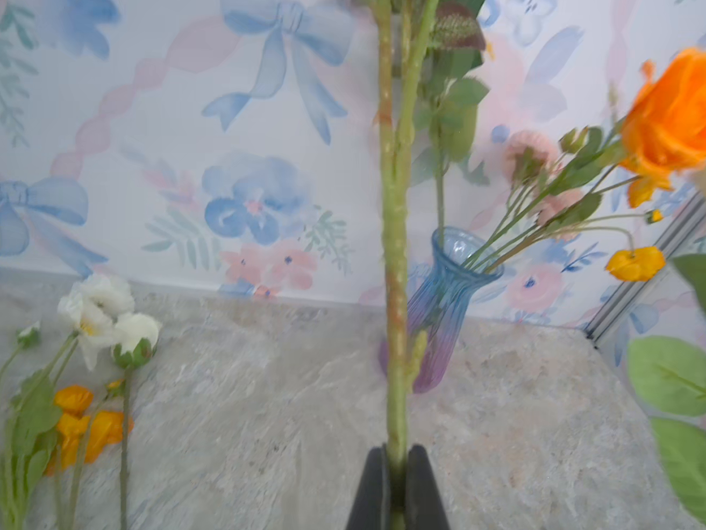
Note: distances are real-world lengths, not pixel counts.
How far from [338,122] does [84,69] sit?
0.276 m

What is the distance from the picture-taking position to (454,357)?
2.030ft

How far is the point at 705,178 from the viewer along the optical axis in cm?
15.3

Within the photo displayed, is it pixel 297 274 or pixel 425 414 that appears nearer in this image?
pixel 425 414

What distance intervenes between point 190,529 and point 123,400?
15.2 cm

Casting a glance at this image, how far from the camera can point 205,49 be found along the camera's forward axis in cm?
42.3

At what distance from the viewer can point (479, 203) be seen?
23.33 inches

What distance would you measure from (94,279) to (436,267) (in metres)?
0.424

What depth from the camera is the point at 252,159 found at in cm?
50.0

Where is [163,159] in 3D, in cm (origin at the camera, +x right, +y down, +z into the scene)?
(-23.5, -12.5, 48.5)

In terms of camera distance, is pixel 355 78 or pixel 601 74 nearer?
pixel 355 78

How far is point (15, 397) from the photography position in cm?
37.1

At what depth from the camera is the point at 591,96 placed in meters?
0.508

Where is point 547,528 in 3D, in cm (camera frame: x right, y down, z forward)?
(24.9, 31.2, 43.4)

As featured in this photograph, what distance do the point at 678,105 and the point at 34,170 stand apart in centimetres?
63.2

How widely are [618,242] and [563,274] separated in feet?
0.413

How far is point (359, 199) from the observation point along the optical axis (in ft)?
1.832

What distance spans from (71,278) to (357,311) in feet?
1.338

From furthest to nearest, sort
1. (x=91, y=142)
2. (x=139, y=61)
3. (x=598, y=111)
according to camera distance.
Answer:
(x=598, y=111) > (x=91, y=142) > (x=139, y=61)

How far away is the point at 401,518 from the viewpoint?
0.076 metres

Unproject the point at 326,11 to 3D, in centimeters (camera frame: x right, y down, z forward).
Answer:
(-2.8, -27.0, 41.4)

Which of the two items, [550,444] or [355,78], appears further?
[550,444]

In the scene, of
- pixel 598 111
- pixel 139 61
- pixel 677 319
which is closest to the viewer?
pixel 139 61
